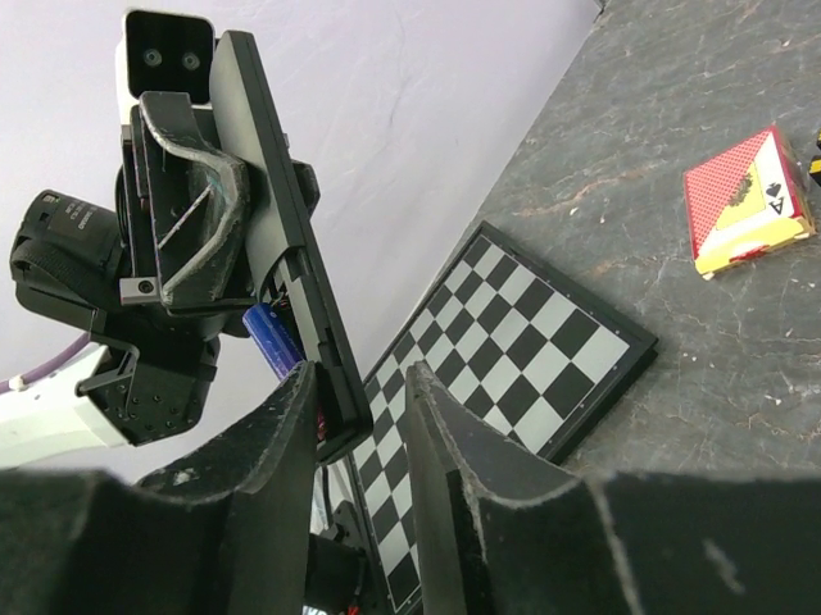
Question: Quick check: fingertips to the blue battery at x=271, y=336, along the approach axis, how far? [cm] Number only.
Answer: 1.6

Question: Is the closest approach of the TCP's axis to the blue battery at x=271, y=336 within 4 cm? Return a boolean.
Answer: True

